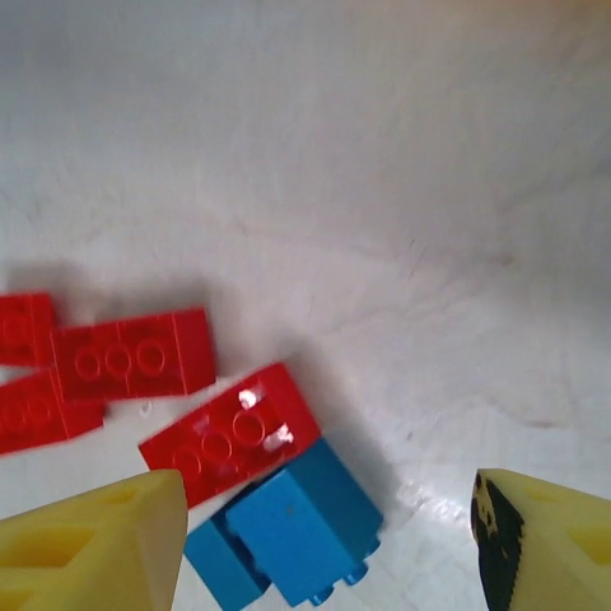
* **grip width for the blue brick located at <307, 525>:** 43 millimeters.
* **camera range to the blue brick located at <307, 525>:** 160 millimeters.
